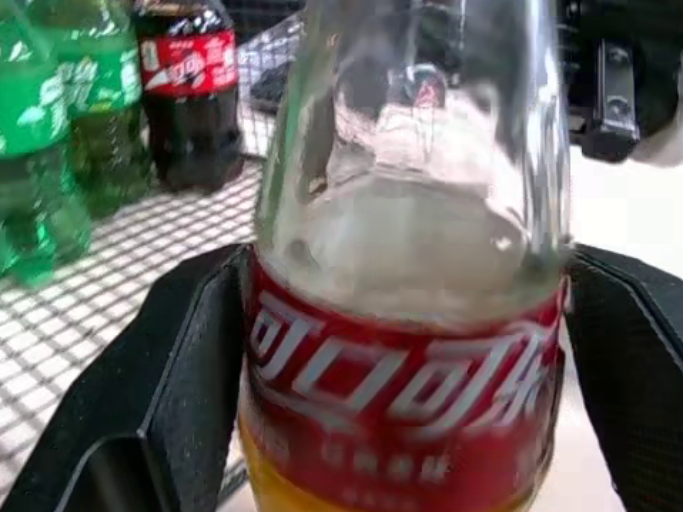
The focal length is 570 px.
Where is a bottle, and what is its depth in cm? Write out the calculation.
Pixel: (187, 42)
Edge pixels: (140, 60), (234, 52)
Apparent size = √((234 - 140)² + (60 - 52)²) = 94 px
Real size ≈ 5.5 cm
Distance from the camera = focal length · real size / apparent size = 570 · 5.5 / 94 = 33.4 cm
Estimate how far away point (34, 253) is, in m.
0.266
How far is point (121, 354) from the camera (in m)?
0.067
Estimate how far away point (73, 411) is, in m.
0.061
